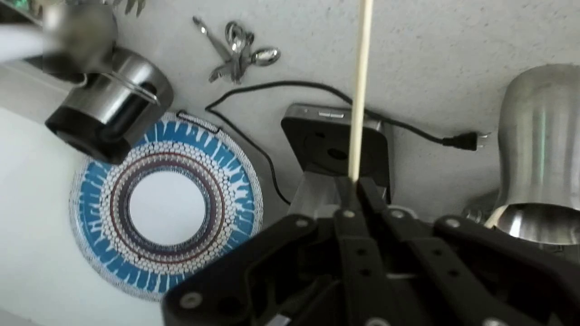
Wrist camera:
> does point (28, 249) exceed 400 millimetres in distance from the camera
yes
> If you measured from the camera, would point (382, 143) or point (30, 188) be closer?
Looks like point (382, 143).
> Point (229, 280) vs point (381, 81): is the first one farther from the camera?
no
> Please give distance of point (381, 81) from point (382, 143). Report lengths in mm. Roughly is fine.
Straight line: 98 millimetres.
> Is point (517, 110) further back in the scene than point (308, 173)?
no
